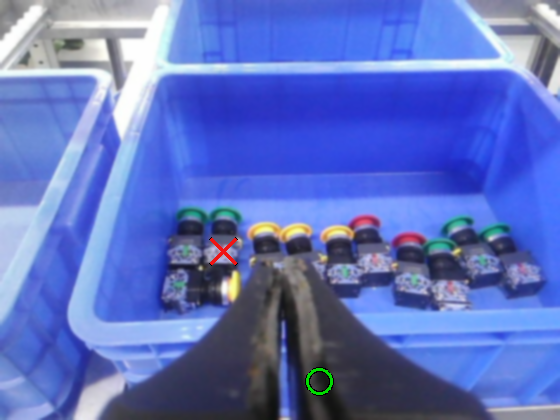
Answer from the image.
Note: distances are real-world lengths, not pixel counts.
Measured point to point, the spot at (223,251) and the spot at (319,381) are 405 mm apart.
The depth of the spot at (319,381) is 66 mm.
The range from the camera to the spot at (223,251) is 463 mm.
